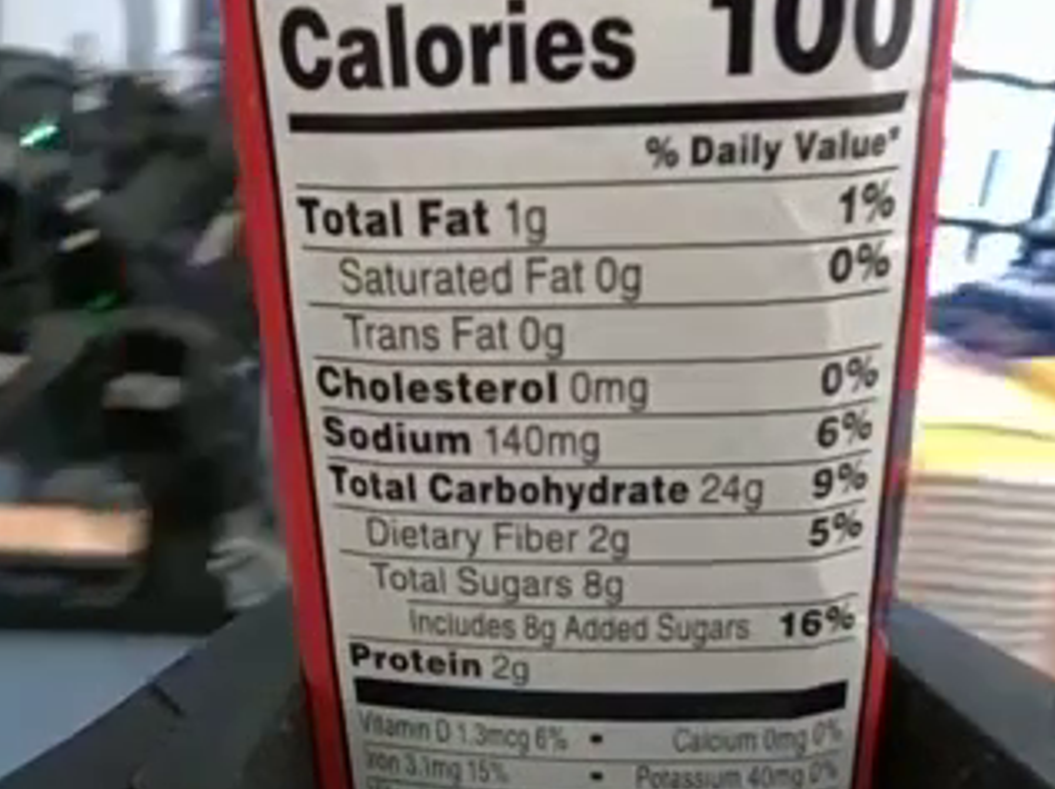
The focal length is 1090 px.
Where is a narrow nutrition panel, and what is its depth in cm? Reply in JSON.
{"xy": [597, 431], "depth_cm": 6.7}
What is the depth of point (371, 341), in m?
0.067
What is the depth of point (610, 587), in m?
0.071
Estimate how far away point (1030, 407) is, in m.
0.196
